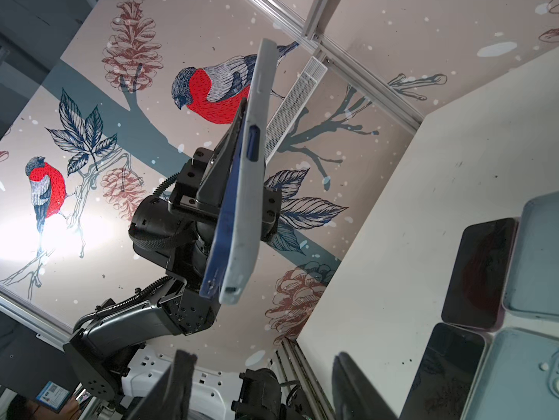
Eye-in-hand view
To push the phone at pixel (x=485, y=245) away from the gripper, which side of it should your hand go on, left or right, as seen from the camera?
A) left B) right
A) left

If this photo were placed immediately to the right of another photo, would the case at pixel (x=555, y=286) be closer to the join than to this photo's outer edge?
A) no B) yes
A) no

